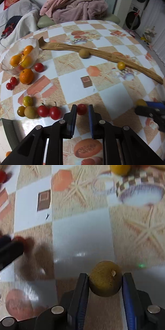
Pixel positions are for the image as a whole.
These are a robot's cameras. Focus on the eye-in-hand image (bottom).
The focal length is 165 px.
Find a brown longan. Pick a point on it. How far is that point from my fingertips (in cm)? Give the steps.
Where the fingertips would meet: pixel (105, 282), depth ≈ 12.9 cm
Brown longan: pixel (104, 278), depth ≈ 11.0 cm
Ahead = object depth − fingertip depth = 11.0 − 12.9 = -1.9 cm
Right of the fingertips ≈ -0.1 cm
Down from the fingertips ≈ -0.8 cm
Straight-line distance = √(ahead² + right² + down²) = √((-1.9)² + (-0.1)² + (-0.8)²) = 2.1 cm
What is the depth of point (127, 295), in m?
0.09
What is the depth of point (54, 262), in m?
0.17
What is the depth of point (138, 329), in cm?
6.6
